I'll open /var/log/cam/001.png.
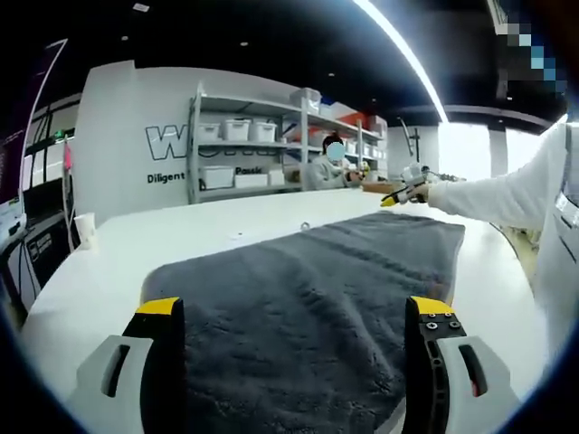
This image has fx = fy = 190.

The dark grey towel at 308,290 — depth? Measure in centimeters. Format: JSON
{"estimate_cm": 21}
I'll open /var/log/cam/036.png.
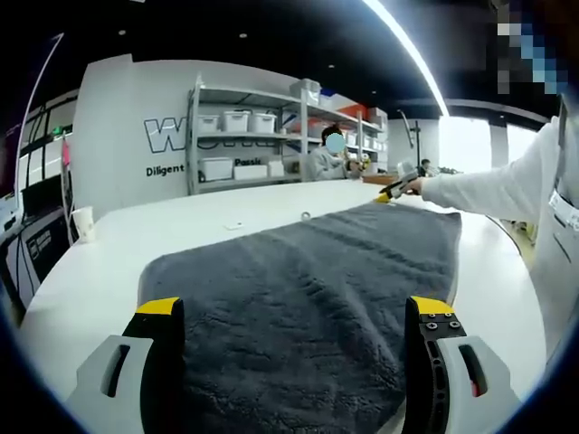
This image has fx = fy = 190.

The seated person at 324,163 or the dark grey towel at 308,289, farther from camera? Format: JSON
{"estimate": "seated person"}
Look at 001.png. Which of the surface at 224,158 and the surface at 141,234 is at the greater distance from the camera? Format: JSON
{"estimate": "surface at 224,158"}
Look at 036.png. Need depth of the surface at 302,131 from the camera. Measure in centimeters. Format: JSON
{"estimate_cm": 250}
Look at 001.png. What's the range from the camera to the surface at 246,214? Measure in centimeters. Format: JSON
{"estimate_cm": 63}
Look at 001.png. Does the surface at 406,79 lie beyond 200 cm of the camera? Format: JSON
{"estimate": true}
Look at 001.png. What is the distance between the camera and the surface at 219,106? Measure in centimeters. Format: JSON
{"estimate_cm": 206}
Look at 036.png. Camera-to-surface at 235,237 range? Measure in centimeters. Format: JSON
{"estimate_cm": 35}
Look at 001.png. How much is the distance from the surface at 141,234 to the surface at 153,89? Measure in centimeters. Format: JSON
{"estimate_cm": 255}
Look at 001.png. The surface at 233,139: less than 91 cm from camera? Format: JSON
{"estimate": false}
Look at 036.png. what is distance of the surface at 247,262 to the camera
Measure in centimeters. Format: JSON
{"estimate_cm": 25}
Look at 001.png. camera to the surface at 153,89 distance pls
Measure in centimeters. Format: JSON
{"estimate_cm": 160}
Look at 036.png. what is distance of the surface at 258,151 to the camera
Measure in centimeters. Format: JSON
{"estimate_cm": 284}
